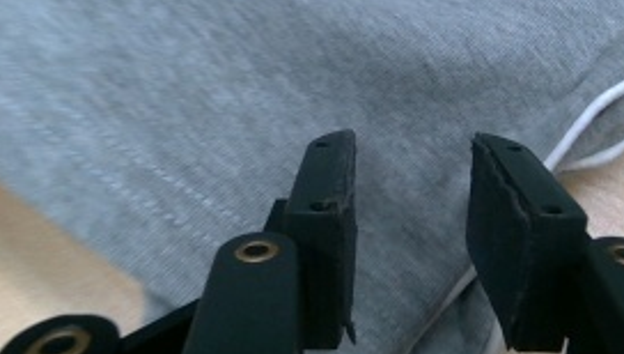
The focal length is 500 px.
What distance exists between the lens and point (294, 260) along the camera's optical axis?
67 millimetres

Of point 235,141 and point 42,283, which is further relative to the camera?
point 42,283

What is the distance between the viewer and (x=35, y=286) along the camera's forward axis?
0.448 feet

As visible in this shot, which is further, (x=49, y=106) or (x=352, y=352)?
(x=49, y=106)

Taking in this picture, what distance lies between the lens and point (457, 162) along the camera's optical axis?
108mm

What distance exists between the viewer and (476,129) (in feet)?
0.362

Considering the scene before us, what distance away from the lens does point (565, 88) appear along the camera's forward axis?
10.7cm

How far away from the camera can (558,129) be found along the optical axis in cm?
9.9

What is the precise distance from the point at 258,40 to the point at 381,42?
0.102 ft

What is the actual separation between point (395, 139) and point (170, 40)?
0.059 m

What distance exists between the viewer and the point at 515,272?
0.072 metres

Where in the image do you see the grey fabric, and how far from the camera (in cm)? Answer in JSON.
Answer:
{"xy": [232, 31], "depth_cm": 12.8}

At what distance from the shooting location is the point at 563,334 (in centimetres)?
7.1

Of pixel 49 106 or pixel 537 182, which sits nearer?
pixel 537 182

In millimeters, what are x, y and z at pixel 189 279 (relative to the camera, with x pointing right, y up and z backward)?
(-24, -20, -105)

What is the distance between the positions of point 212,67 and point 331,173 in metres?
0.054

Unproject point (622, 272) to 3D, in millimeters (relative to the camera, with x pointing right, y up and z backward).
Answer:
(40, -12, -60)
